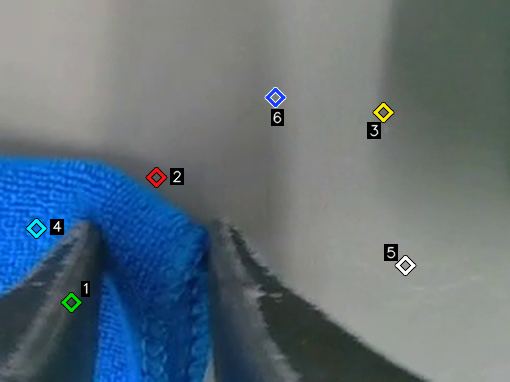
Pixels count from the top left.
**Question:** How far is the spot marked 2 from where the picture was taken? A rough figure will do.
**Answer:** The camera is 15 cm from the spot marked 2.

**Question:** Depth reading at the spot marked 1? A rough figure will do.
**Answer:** The spot marked 1 sits about 10 cm away.

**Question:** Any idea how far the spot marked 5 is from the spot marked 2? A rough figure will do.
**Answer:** I get 5 cm.

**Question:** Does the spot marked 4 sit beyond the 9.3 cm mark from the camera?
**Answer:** Yes.

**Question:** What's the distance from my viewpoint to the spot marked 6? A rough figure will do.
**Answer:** The camera is 14 cm from the spot marked 6.

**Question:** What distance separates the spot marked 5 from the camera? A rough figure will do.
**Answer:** It's 15 cm away.

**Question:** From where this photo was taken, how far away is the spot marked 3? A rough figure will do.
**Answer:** The camera is 15 cm from the spot marked 3.

